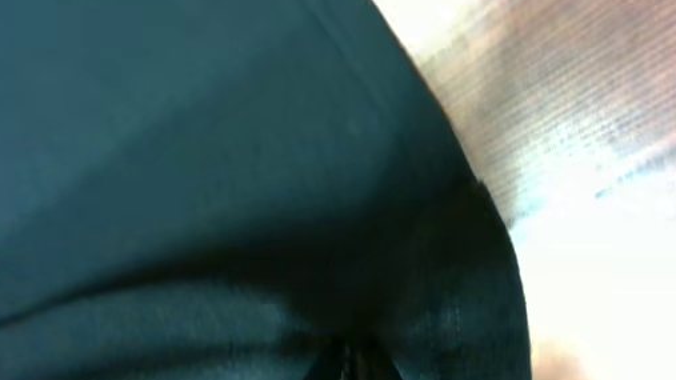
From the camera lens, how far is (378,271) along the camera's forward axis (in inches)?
7.30

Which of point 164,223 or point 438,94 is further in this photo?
point 164,223

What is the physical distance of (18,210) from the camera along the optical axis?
20.8 cm

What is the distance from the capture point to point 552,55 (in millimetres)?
137

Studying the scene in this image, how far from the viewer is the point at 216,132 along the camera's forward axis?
0.570ft

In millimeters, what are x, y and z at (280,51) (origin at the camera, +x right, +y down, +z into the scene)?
(-20, -49, 156)

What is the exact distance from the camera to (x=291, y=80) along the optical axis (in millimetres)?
160

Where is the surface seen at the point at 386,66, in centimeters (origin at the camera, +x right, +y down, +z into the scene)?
(1.7, -4.3, 15.1)

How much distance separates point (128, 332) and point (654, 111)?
0.817 feet

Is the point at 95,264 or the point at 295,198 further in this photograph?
the point at 95,264

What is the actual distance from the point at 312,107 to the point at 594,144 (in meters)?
0.100

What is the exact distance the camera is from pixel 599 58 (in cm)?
13.4

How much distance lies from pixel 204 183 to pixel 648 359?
0.673ft

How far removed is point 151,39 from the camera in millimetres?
164

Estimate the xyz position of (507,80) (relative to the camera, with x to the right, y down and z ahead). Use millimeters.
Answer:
(57, -37, 144)

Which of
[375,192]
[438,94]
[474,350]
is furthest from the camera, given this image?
[474,350]

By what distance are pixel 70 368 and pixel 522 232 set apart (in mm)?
249

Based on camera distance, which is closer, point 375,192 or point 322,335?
point 375,192

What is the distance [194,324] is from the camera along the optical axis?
214mm

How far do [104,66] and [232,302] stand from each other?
11.4 centimetres

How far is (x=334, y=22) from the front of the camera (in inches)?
5.83

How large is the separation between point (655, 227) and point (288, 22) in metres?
0.152

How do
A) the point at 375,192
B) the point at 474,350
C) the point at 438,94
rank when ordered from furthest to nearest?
the point at 474,350 > the point at 375,192 > the point at 438,94
